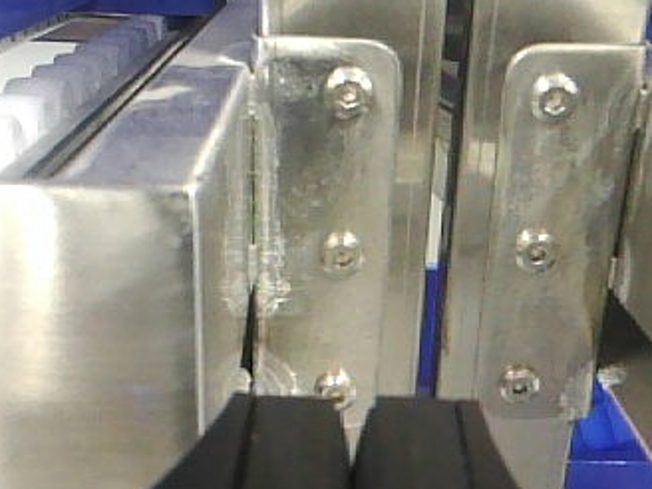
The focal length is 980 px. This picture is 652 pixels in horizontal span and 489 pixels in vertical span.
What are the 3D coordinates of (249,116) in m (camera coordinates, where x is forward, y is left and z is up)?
(0.248, 0.019, 0.032)

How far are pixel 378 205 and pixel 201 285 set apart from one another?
0.117 m

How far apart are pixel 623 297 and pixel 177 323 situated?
0.598 ft

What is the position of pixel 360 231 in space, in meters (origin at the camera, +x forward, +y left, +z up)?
(0.276, -0.010, 0.004)

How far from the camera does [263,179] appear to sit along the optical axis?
0.268 meters

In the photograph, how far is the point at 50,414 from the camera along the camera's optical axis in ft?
0.537

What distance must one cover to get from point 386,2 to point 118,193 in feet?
0.406

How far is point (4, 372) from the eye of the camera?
0.494ft

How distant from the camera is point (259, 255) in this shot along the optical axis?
27.8cm

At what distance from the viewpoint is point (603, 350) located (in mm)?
318

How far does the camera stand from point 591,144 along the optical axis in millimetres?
280

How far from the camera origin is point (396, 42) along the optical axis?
0.258m

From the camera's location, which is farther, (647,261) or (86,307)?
(647,261)

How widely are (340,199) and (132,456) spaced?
12.3 centimetres

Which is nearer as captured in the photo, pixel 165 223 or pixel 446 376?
pixel 165 223

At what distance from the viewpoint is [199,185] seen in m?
0.160

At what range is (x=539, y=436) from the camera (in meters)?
0.337

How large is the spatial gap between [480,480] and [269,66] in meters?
0.177

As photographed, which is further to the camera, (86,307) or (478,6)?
(478,6)

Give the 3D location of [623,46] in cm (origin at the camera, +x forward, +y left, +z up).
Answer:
(27.1, -8.2, 5.5)

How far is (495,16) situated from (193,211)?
0.132 meters
